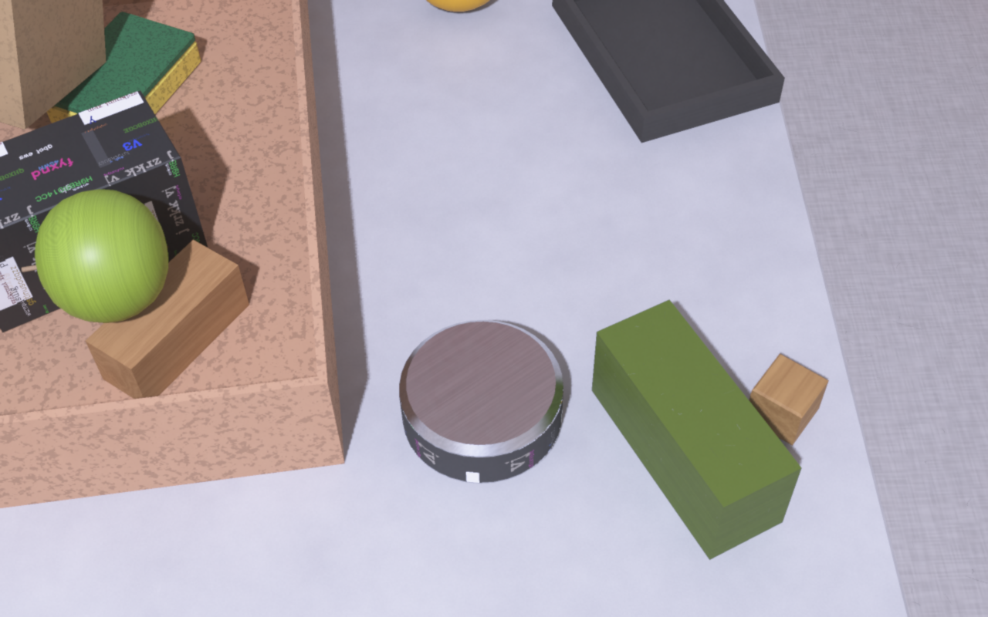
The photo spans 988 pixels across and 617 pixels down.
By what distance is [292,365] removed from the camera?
0.692 metres

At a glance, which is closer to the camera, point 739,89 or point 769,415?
point 769,415

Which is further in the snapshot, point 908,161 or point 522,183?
point 908,161

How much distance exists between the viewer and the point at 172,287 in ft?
2.234

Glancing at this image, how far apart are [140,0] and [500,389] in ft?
1.427

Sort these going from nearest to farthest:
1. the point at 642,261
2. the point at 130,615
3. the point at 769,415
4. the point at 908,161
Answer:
1. the point at 130,615
2. the point at 769,415
3. the point at 642,261
4. the point at 908,161

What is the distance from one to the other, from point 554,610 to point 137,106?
1.192 ft

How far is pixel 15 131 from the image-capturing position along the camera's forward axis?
31.80 inches

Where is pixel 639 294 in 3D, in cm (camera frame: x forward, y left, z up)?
(72.3, -8.4, 0.8)

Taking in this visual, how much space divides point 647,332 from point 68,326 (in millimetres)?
327

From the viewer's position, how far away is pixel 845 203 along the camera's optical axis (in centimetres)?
171.6

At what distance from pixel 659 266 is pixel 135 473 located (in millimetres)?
315

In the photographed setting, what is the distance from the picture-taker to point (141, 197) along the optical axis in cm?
69.1

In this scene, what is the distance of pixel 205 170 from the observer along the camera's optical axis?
78.4 cm

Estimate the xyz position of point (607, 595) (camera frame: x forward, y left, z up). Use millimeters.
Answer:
(609, -55, -140)

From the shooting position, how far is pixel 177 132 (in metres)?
0.805

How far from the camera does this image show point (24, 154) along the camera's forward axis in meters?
0.687
